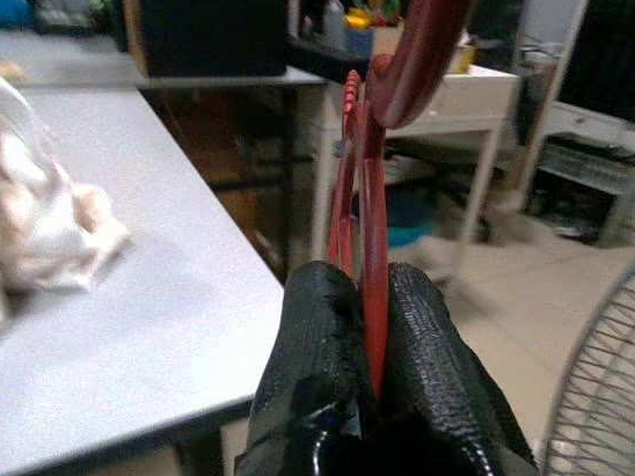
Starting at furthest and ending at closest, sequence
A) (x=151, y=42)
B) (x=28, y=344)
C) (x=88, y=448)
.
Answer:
(x=151, y=42)
(x=28, y=344)
(x=88, y=448)

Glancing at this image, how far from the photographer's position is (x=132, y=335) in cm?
27.3

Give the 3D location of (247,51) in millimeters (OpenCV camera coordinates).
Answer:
(-144, -384, 961)

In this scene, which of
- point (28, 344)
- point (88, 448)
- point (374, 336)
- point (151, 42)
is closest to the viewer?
point (374, 336)

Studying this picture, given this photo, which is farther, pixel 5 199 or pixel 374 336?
pixel 5 199

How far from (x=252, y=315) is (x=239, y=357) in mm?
39

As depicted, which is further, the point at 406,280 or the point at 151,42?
the point at 151,42

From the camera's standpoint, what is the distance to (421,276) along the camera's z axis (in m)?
0.08

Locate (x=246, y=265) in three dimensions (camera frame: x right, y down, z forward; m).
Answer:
(-0.054, 0.021, 0.351)

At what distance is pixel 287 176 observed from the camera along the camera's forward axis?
1.16 m

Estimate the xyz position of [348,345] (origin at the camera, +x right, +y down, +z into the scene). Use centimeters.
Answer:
(0.4, 1.4, 6.3)

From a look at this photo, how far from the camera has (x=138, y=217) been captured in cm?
39.9

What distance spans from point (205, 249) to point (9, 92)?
16.4 cm

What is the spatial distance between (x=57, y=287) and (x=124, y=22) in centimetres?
104.8

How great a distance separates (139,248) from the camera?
0.35 meters

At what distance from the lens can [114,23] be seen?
3.844 feet

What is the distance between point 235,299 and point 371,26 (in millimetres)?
981

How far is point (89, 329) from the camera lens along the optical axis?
0.896 ft

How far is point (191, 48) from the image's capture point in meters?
0.92

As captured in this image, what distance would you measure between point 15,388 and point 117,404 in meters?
0.05

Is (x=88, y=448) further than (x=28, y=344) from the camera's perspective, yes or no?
No

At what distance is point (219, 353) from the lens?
0.27 metres

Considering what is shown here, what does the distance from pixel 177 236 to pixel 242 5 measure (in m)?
0.70
